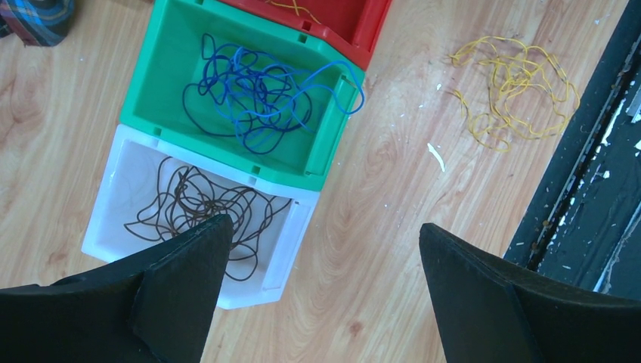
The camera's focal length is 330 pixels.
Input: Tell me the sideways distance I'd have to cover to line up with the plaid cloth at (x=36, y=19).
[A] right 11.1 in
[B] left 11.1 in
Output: B
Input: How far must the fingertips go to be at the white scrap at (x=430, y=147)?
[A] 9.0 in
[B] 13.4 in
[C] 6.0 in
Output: A
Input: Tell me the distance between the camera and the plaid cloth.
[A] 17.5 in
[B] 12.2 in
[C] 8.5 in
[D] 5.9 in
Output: B
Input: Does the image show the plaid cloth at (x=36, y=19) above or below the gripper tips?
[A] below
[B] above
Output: B
